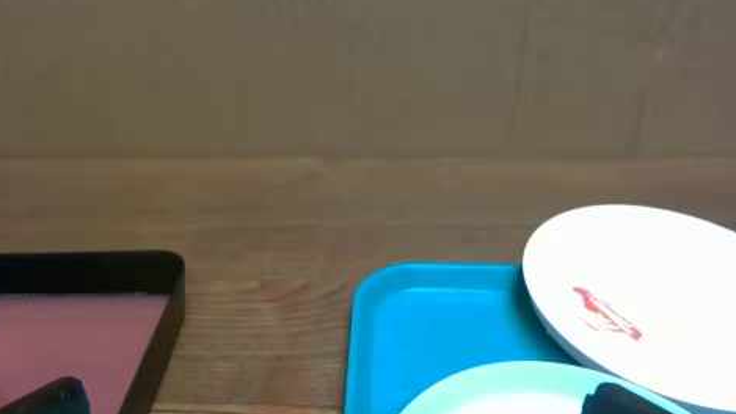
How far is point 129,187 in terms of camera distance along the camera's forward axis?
542 millimetres

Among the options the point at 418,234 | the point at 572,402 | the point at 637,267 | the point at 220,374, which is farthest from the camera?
the point at 418,234

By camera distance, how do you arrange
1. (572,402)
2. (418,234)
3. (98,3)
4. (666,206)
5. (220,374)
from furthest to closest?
(98,3)
(666,206)
(418,234)
(220,374)
(572,402)

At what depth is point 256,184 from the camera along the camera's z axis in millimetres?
546

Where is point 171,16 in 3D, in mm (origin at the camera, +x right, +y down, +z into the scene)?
(-215, -208, 550)

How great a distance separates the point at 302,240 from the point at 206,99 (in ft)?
0.82

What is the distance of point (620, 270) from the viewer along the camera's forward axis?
0.38 m

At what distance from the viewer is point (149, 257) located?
0.35 metres

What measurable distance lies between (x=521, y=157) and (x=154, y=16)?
0.44 meters

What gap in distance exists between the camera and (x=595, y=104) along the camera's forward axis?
0.59 m

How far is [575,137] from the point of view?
24.09 inches

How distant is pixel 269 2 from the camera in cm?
54.4

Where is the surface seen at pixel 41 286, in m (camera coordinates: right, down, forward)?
(-0.243, 0.059, 0.361)

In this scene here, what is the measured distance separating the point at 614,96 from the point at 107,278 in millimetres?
549

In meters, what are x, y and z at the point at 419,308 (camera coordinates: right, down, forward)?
(0.036, 0.072, 0.363)

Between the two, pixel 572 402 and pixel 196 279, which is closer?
pixel 572 402

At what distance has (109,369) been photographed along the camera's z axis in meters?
0.30

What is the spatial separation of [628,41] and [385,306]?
41.2 centimetres

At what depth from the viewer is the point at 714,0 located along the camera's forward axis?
54.4 cm

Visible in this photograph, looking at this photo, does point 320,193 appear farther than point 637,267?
Yes

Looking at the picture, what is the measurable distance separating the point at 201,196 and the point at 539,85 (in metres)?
0.39

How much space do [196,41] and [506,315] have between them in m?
0.44

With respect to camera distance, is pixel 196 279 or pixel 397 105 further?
pixel 397 105
